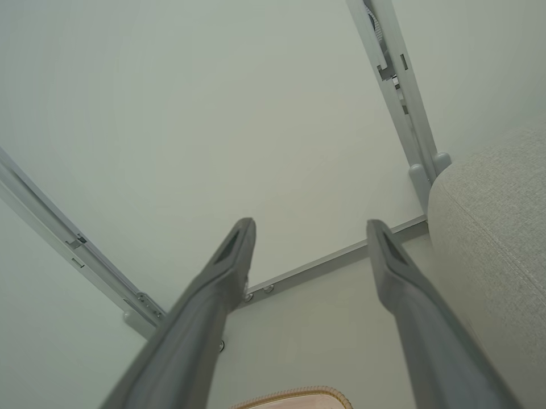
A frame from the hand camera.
Where along the depth axis is the spot at pixel [331, 80], counting from the camera?
around 61.5 centimetres
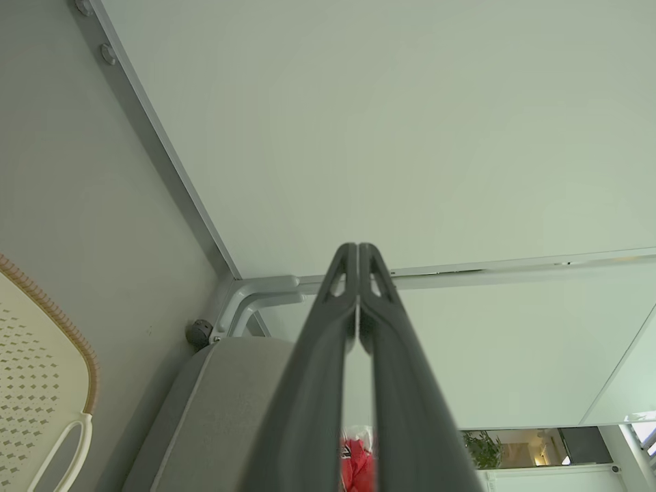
Where along the depth axis is the spot at pixel [243, 339], counting from the camera?
around 70.7 centimetres
